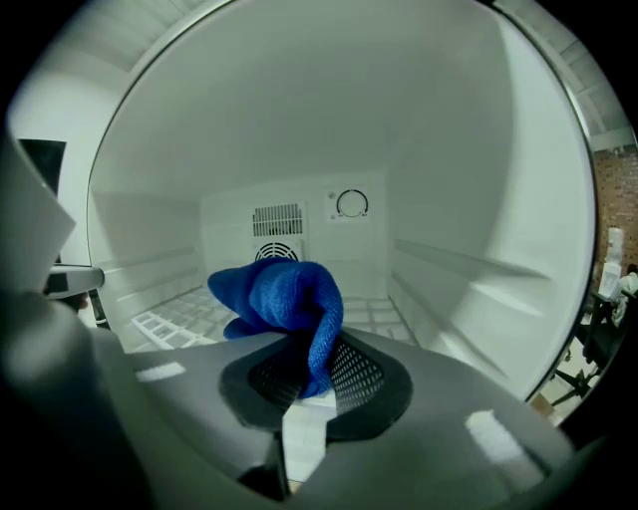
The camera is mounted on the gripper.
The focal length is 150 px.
The image puts the spot at (229,204) at a depth of 245mm.
The front-to-back separation from the spot at (259,121) back to the spot at (347,288) is 144mm.
The estimated distance from the slotted fan grille near (277,221) to the round dial near (352,204) is 120mm.
The straight-line distance between the spot at (446,322) and the spot at (259,121) is 189mm.
In camera coordinates, the round dial near (352,204) has a depth of 211mm.
Seen from the camera, the spot at (311,124) lies further off than the spot at (446,322) by about 26mm.
From the lens, the slotted fan grille near (277,221) is about 236mm away.
